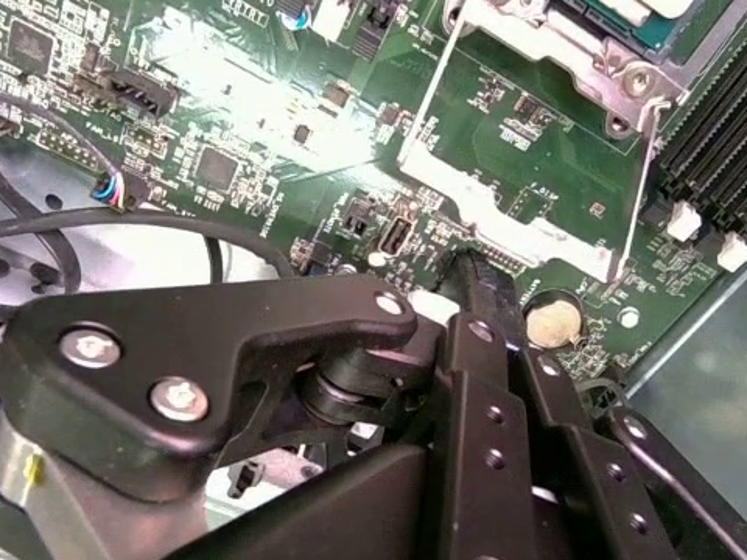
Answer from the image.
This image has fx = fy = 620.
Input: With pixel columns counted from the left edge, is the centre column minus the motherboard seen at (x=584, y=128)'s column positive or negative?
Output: negative
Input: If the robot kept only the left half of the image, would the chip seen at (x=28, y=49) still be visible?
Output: yes
